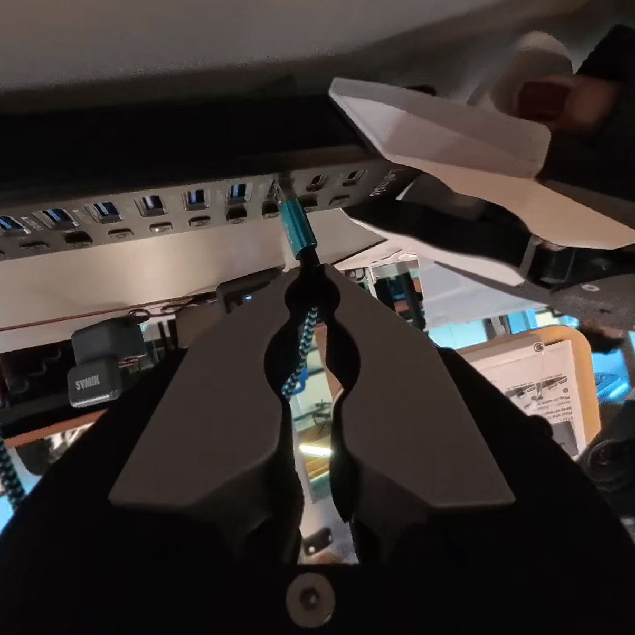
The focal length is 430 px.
What's the range from the camera to the point at <230, 184>?
(1) 13.0 centimetres
(2) 7.2 centimetres
(3) 2.2 centimetres
(4) 4.0 centimetres
Answer: 1
Which one is deeper in the image, the point at <222, 347> or the point at <125, 286>?
(1) the point at <125, 286>
(2) the point at <222, 347>
Answer: 1
If you stretched a string from the point at <402, 20> straight to the point at <222, 347>, how long would it be?
(1) 10.8 centimetres
(2) 2.3 centimetres
(3) 5.0 centimetres
Answer: 1
